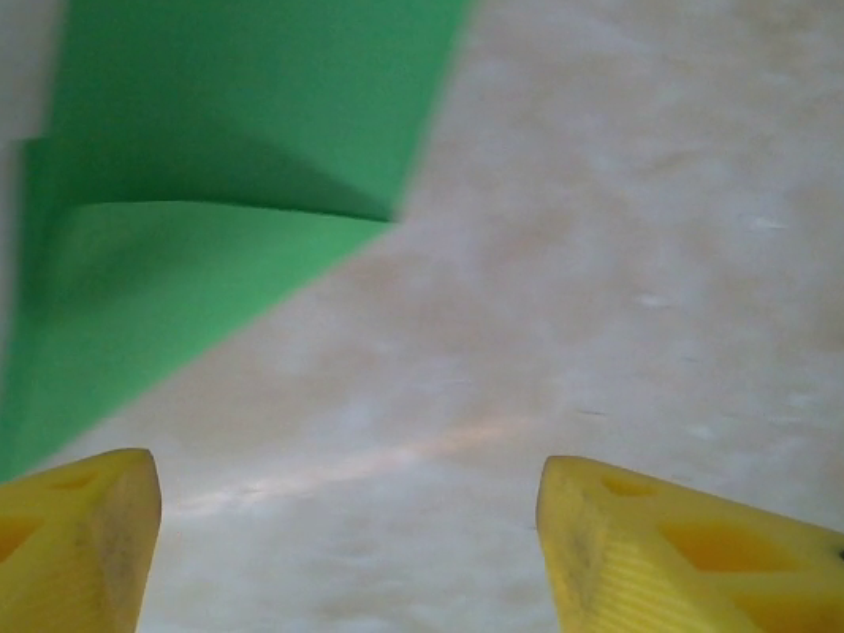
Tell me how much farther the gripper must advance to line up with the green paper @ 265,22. 110 millimetres
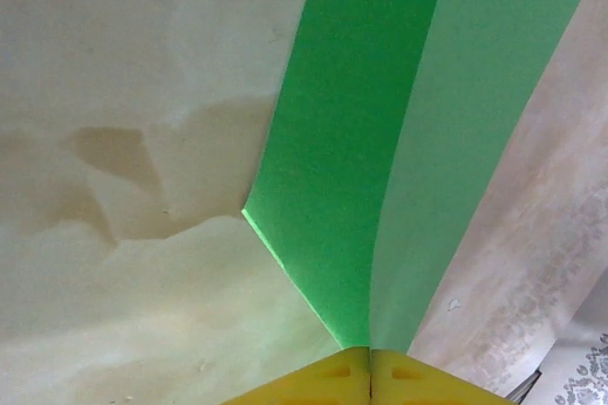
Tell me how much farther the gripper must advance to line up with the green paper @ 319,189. 12 millimetres
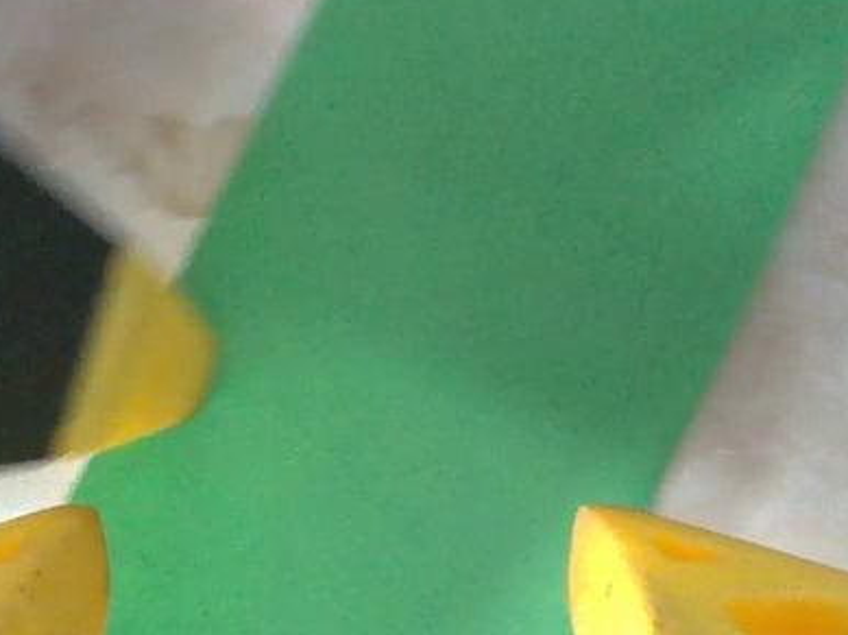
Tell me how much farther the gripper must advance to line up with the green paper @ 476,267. 80 millimetres
